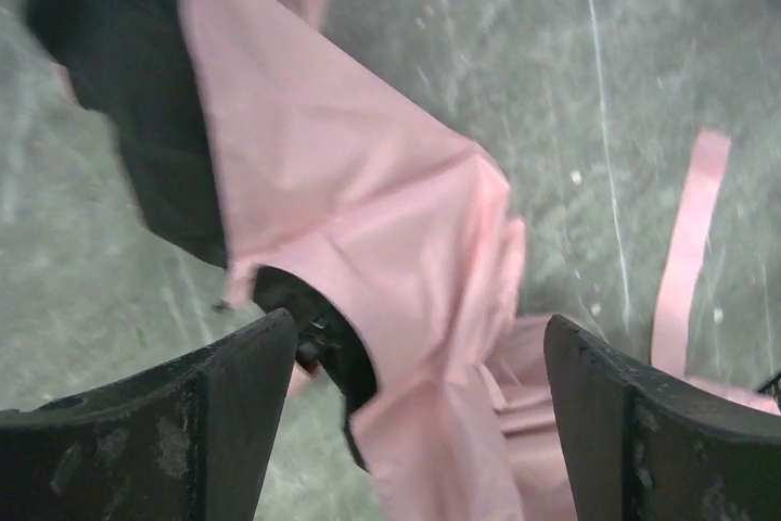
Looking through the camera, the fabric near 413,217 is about 0.202 m away.
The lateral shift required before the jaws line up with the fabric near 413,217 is 0.005 m to the left.
